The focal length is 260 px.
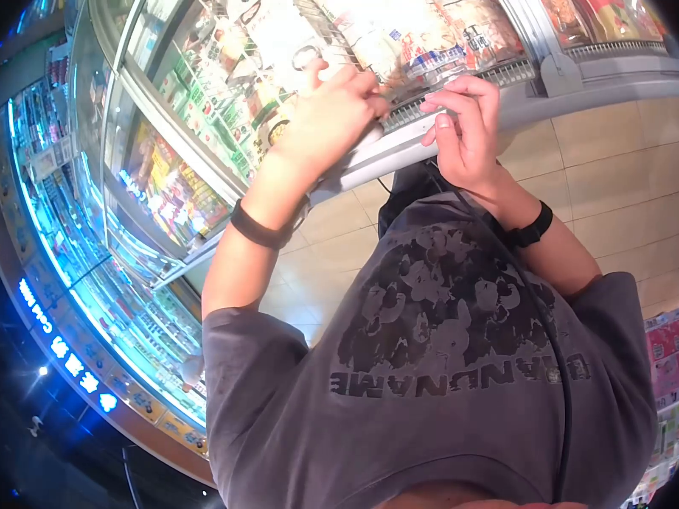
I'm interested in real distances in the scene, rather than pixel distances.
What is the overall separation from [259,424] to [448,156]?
322mm

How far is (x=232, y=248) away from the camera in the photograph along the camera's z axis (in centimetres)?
28.3

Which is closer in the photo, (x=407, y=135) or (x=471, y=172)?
(x=471, y=172)

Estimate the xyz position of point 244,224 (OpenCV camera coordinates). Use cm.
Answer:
(-10.6, -3.4, 27.7)

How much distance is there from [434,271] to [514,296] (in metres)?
0.12

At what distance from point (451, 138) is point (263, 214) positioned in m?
0.21

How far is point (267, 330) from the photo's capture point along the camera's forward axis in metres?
0.30

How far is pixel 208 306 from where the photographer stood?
30.8 cm

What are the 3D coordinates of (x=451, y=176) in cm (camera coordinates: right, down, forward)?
(12.3, -8.6, 25.9)

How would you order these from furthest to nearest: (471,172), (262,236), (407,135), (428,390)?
(407,135) → (262,236) → (471,172) → (428,390)

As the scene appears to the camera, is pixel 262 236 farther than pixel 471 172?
Yes

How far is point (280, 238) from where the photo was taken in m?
0.30

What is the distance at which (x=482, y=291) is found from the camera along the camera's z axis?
0.817 feet

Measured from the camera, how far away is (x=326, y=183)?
0.44 meters

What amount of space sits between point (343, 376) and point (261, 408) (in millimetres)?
88

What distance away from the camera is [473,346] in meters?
0.20

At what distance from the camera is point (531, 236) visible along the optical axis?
25.6 centimetres

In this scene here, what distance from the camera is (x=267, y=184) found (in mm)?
266

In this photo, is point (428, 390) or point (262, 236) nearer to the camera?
point (428, 390)

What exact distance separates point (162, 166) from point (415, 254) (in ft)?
4.68

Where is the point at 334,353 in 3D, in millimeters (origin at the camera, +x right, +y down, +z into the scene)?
(-5, 97, 243)

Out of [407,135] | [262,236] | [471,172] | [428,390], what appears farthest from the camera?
[407,135]

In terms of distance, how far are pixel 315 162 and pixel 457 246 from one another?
0.783ft
